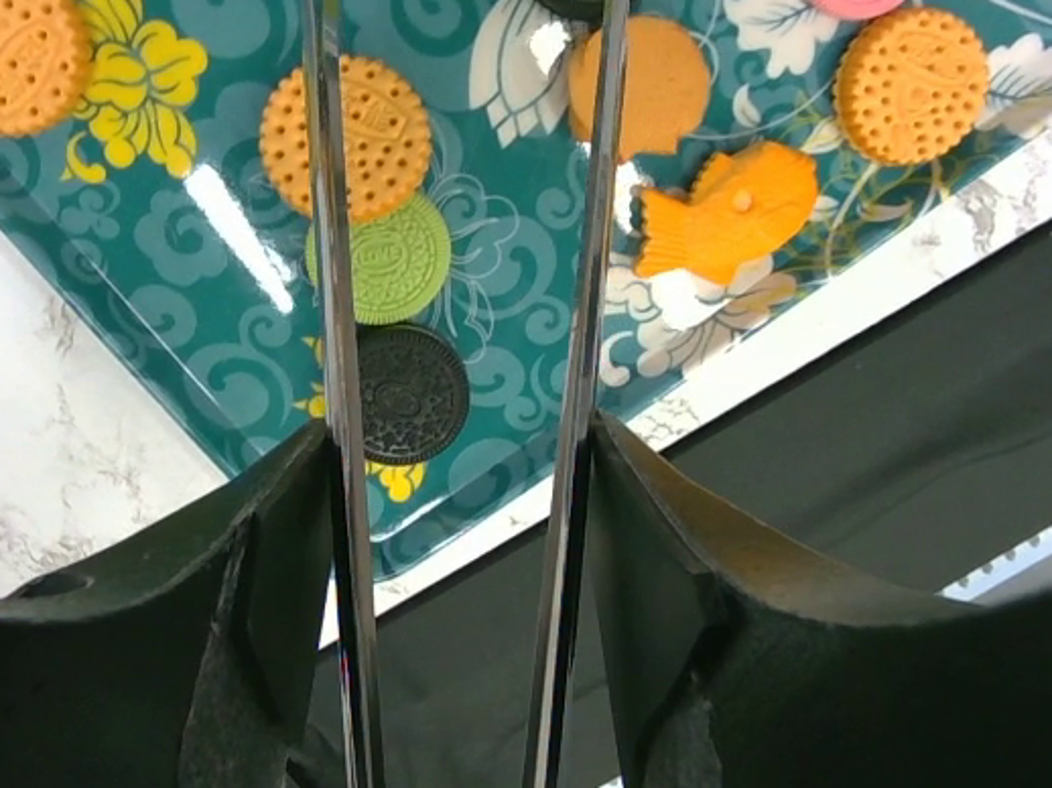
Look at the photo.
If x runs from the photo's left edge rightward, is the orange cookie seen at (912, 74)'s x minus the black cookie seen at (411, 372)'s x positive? yes
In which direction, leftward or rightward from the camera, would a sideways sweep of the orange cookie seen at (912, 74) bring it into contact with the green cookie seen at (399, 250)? leftward
